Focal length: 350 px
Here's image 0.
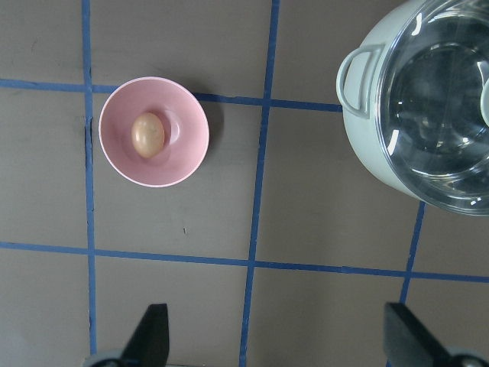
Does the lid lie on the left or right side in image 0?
Right.
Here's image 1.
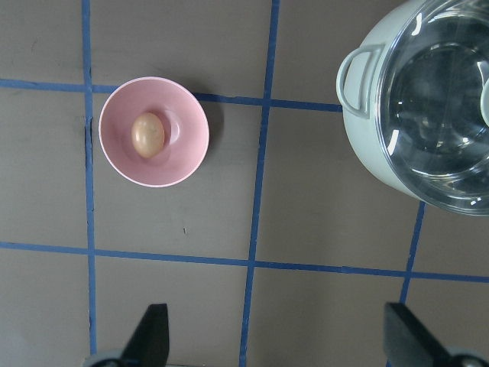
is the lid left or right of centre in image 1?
Right.
